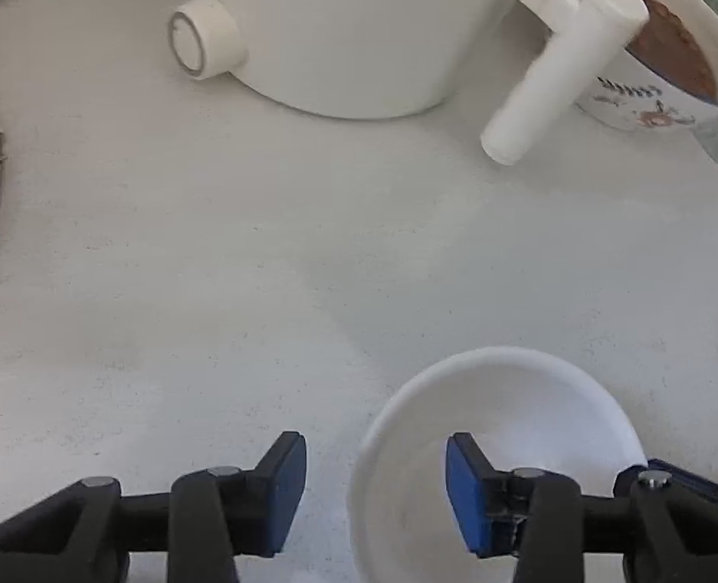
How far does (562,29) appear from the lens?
20.4cm

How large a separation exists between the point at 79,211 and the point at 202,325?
8.0 centimetres

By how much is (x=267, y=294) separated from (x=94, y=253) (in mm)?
80

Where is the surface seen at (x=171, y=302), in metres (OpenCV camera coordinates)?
(-0.079, 0.004, 0.234)

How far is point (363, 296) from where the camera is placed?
25.6cm

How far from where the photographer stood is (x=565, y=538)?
0.250 feet

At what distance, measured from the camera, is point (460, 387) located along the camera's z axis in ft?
0.654

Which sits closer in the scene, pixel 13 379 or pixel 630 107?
pixel 13 379

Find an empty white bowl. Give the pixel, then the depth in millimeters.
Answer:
(501, 414), 210 millimeters

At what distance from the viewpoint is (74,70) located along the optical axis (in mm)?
265

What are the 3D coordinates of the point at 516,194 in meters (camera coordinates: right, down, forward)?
(0.085, -0.053, 0.300)

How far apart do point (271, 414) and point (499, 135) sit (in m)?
0.168

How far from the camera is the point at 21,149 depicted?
0.793 ft

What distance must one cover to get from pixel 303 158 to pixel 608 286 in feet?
0.573

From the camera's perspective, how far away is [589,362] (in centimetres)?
27.2

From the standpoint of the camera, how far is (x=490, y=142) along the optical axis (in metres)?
0.274

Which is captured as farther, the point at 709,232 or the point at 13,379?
the point at 709,232

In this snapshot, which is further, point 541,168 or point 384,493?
point 541,168
